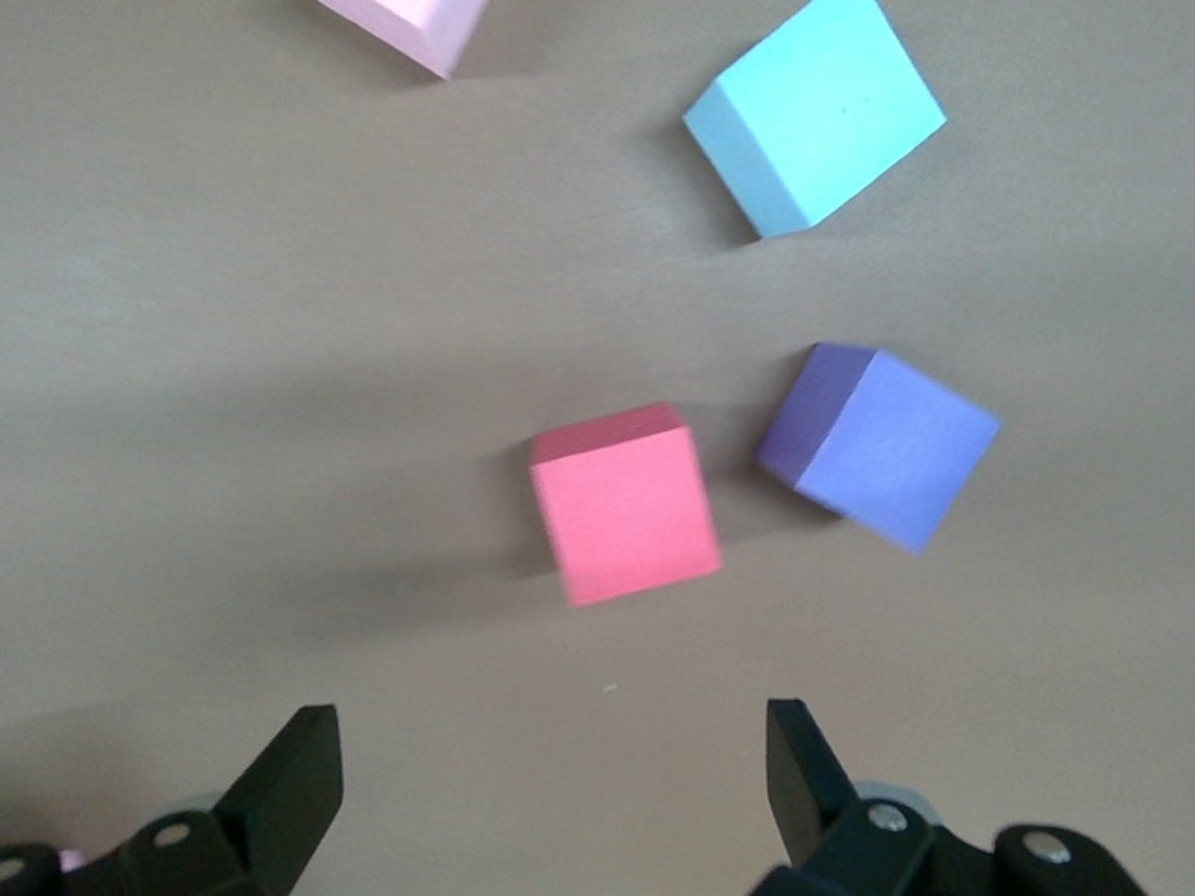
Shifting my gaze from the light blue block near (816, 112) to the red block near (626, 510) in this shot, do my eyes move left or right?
left
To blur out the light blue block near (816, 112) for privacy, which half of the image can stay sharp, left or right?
left
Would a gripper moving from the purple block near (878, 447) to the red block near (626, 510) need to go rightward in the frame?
no
